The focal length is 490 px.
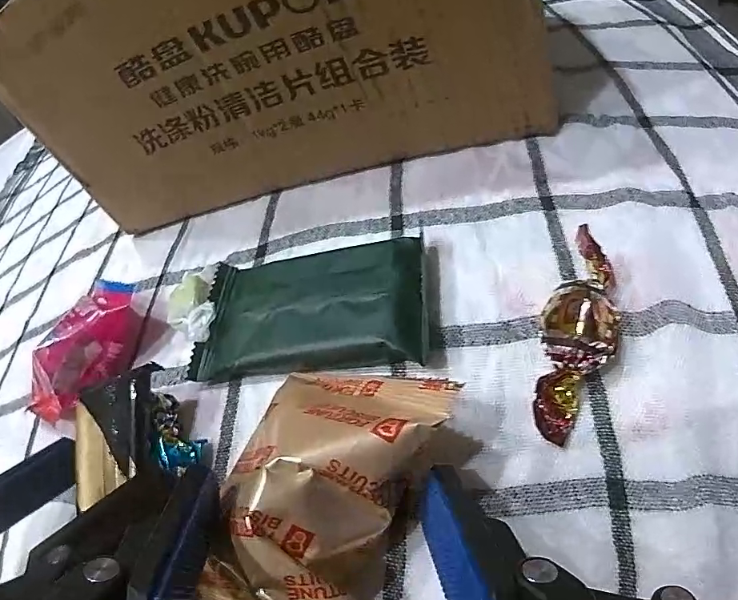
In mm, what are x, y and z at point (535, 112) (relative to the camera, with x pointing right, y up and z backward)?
(70, 78, -188)

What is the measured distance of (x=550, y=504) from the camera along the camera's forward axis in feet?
0.376

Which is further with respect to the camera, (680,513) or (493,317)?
(493,317)

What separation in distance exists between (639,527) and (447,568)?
0.178 feet

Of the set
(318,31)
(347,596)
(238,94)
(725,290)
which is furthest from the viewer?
(238,94)

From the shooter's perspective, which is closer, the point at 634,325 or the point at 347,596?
the point at 347,596

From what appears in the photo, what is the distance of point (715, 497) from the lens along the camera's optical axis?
0.098 metres

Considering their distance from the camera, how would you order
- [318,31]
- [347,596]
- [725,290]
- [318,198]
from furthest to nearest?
1. [318,198]
2. [318,31]
3. [725,290]
4. [347,596]

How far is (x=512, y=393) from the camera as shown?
13.7 cm

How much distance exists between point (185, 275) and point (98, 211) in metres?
0.142

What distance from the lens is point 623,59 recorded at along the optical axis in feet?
0.711

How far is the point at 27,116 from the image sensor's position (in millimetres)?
180

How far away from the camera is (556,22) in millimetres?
258

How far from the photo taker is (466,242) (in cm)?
17.7

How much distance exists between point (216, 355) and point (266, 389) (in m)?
0.025

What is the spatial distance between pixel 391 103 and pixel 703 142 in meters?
0.135

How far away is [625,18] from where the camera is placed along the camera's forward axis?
0.793 feet

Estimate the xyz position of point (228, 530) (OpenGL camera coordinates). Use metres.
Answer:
(-0.032, -0.054, -0.103)

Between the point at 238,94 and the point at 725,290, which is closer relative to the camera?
the point at 725,290

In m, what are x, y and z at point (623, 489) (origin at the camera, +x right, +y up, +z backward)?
(0.068, -0.047, -0.110)

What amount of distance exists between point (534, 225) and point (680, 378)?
0.249ft

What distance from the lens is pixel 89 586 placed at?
0.062 metres

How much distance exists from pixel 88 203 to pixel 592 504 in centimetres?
35.9
